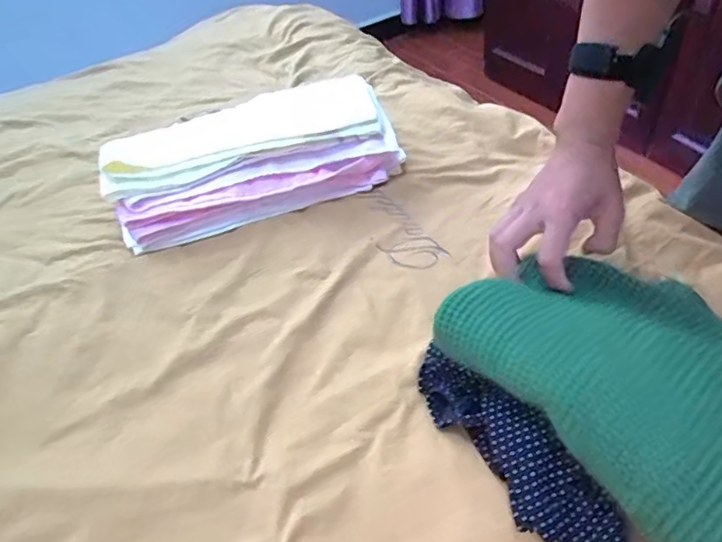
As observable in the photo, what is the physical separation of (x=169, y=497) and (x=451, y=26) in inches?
82.68

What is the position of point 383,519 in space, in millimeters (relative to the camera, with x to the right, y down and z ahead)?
(17, 192, 414)

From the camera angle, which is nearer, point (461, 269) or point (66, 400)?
point (66, 400)

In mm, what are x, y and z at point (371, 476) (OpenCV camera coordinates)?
(9, 169, 439)

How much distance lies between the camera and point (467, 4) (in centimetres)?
210.1

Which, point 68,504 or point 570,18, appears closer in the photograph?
point 68,504

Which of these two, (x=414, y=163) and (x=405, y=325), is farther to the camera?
(x=414, y=163)

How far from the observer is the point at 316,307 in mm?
567

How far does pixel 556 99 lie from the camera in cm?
158.5

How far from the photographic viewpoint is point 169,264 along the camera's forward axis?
0.630 meters

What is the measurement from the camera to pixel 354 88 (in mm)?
751

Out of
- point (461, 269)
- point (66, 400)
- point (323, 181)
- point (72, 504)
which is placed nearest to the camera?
point (72, 504)

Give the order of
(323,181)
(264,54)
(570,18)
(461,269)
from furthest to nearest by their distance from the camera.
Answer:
(570,18) > (264,54) > (323,181) > (461,269)

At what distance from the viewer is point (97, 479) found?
1.464 feet

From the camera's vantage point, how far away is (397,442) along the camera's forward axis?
0.459 m

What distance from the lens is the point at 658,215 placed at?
23.28 inches

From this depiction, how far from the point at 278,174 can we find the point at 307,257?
0.117m

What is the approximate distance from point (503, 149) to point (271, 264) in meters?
0.344

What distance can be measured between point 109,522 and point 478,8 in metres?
2.195

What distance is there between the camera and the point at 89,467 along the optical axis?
1.497 ft

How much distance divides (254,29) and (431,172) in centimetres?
57.3

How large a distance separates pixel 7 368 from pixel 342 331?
1.090ft

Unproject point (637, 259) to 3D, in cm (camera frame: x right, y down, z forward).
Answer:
(29.3, -1.2, 56.8)
